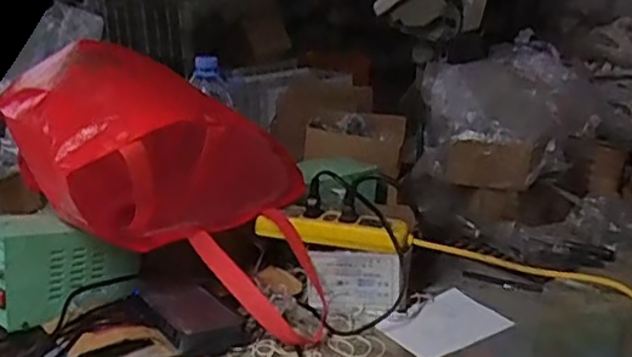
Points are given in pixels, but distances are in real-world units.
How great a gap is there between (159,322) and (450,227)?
461 millimetres

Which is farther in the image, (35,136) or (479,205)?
(479,205)

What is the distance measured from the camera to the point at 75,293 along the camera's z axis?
0.709 metres

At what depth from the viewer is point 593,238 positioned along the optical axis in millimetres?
893

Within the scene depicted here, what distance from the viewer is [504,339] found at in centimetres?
70.8

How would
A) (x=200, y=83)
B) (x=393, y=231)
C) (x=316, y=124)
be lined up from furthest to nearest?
(x=316, y=124), (x=200, y=83), (x=393, y=231)

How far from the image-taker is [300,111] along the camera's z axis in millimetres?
1844

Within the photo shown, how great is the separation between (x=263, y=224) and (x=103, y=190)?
8.77 inches

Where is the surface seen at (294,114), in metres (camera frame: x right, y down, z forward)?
(-0.059, -0.171, 1.850)

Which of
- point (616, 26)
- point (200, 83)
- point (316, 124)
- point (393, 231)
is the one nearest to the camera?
point (393, 231)

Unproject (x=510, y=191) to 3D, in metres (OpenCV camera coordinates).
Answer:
(0.262, 0.017, 0.931)

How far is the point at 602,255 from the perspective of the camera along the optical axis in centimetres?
87.6

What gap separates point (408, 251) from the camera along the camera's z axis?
0.752m

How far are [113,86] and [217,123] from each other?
4.65 inches

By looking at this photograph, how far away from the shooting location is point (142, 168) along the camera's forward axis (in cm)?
62.0

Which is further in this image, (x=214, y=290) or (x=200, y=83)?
(x=200, y=83)

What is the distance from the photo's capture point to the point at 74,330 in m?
0.658

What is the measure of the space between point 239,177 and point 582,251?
1.478 ft

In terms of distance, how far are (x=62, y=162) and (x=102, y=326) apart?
16.5 centimetres

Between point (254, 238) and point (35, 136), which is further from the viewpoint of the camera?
point (254, 238)

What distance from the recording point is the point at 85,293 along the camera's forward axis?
2.306ft

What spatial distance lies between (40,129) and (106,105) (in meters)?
0.067

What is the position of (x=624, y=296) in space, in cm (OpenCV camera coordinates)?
(34.5, 13.2, 77.2)
